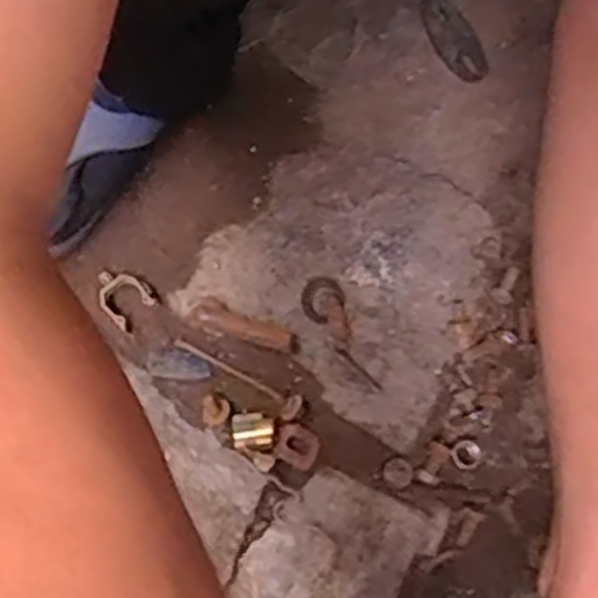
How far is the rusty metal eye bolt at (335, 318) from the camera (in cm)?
53.9
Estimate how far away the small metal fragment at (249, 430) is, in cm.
52.1
